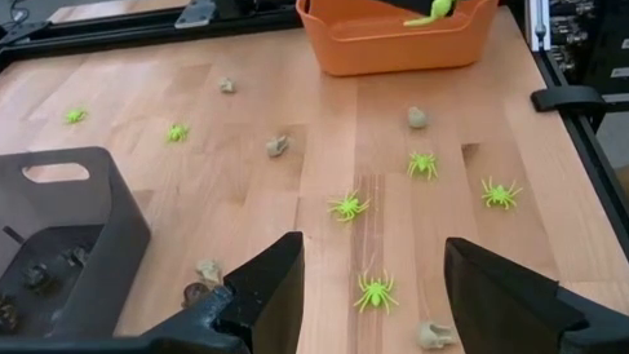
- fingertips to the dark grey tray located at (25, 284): 335 mm
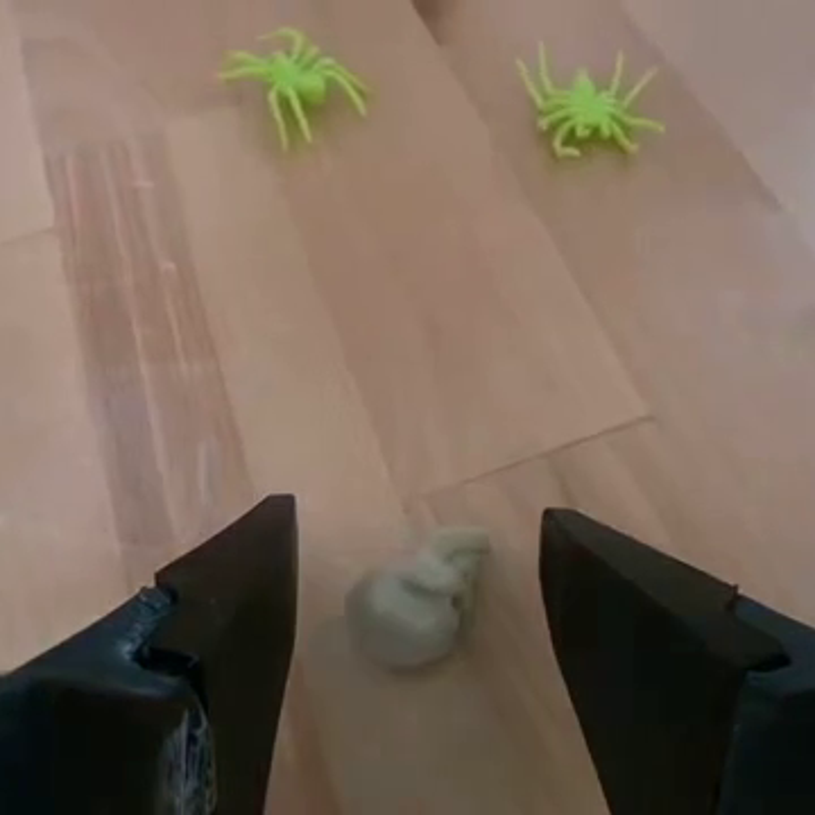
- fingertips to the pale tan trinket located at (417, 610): 13 mm
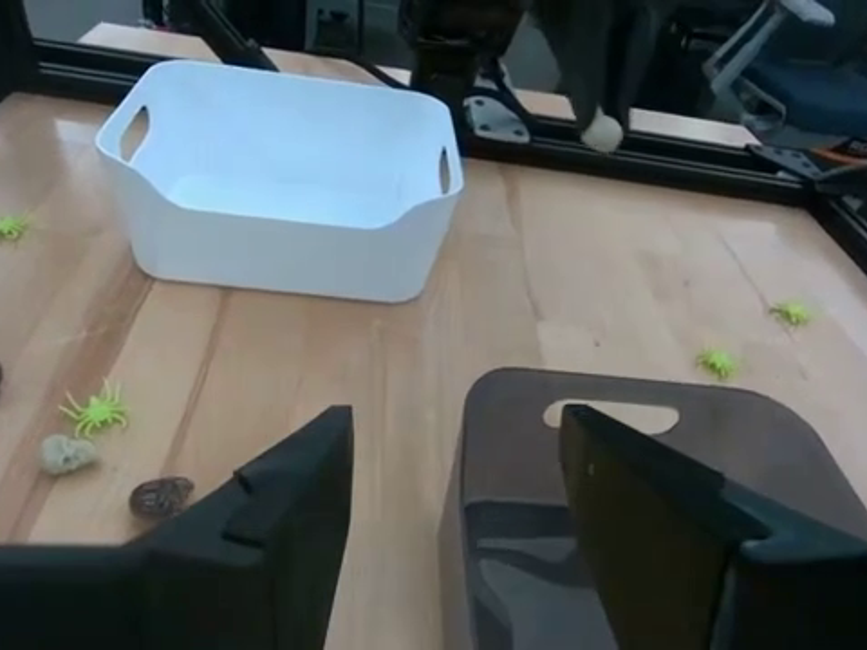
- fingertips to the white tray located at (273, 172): 359 mm
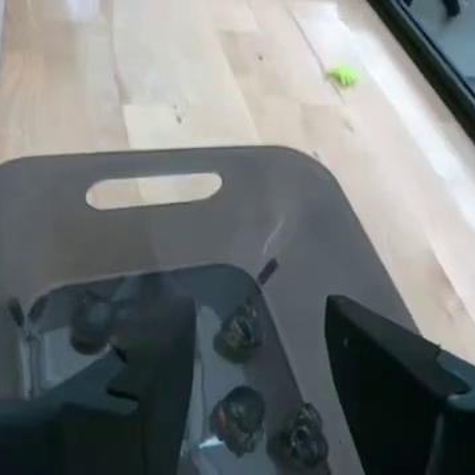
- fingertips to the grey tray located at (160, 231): 98 mm
